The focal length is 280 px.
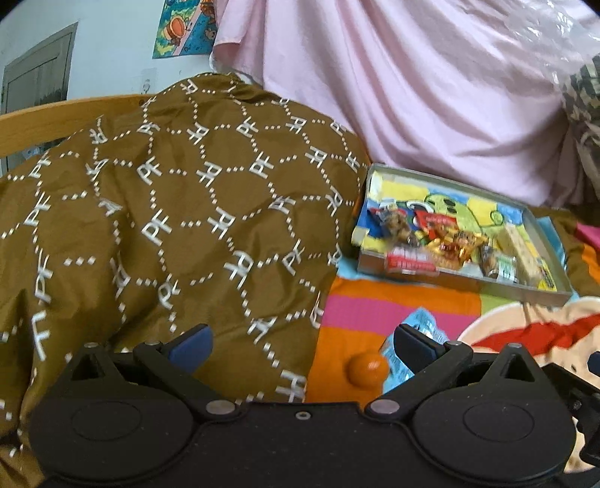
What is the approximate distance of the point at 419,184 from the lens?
48.6cm

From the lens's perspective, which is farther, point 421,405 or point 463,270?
point 463,270

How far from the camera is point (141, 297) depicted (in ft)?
0.634

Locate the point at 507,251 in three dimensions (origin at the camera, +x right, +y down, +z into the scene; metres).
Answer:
(0.321, -0.013, 0.357)

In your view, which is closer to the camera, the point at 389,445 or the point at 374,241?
the point at 389,445

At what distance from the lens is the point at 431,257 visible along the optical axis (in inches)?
12.45

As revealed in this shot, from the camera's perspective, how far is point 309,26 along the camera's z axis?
1.366ft

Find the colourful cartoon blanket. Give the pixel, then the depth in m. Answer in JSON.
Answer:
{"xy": [401, 300], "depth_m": 0.308}

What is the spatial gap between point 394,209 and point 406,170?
4.89 inches

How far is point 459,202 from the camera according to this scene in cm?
46.5

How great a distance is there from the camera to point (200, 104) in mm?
335

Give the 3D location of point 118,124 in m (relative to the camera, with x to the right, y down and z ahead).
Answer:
(-0.239, -0.174, 0.274)

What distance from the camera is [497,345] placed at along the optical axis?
0.277 m

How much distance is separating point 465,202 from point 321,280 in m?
0.352

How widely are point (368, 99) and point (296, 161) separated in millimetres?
271

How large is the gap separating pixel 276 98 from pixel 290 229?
257 millimetres

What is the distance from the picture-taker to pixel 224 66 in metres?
0.526

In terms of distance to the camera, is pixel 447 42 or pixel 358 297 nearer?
pixel 358 297
